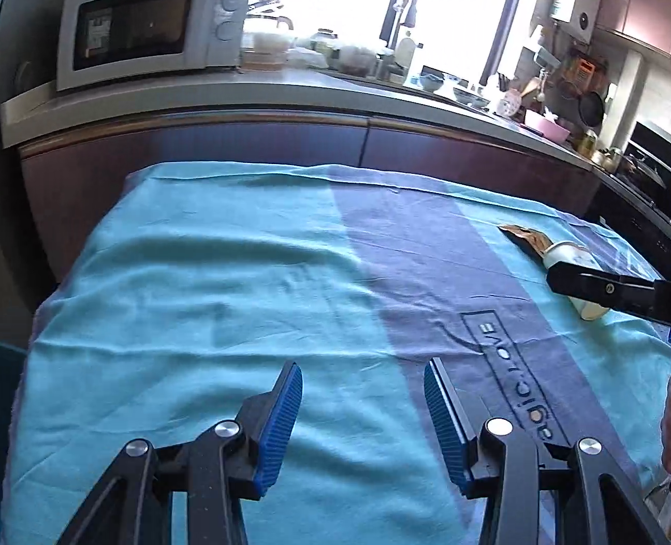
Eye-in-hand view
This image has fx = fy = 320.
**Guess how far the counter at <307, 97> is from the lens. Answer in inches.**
21

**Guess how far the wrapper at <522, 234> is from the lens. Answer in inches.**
14

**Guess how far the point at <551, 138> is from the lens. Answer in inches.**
46

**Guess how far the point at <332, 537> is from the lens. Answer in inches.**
4

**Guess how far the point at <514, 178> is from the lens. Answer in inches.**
38

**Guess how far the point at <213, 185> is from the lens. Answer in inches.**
13

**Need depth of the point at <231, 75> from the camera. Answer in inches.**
22

